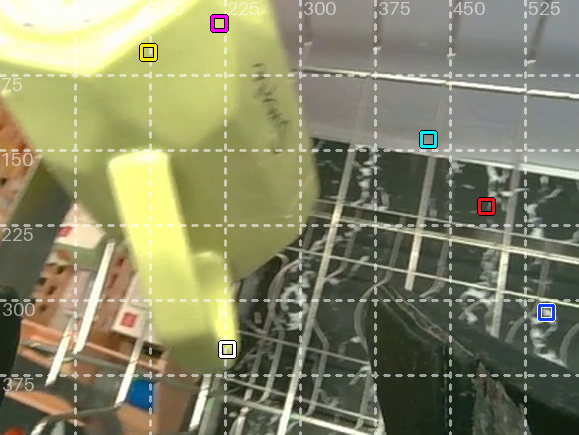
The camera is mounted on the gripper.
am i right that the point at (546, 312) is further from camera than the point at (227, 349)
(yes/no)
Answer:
yes
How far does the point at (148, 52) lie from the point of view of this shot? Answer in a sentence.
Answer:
In this image, the depth of the point at (148, 52) is roughly 12.6 centimeters.
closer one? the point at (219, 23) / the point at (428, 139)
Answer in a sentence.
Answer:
Of the two, the point at (219, 23) and the point at (428, 139), the one nearest the camera is the point at (219, 23).
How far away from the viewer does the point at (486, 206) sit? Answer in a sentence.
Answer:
The camera sees the point at (486, 206) at a depth of 57.8 centimeters.
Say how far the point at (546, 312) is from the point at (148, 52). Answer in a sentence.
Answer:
Measured in 3D, the distance from the point at (546, 312) to the point at (148, 52) is 48.6 centimeters.
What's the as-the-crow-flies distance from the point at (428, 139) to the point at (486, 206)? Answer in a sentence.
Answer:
In the real scene, the point at (428, 139) and the point at (486, 206) are separated by 8.3 centimeters, point to point.
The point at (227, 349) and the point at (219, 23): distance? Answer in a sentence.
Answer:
As the crow flies, the point at (227, 349) to the point at (219, 23) is 9.3 centimeters.
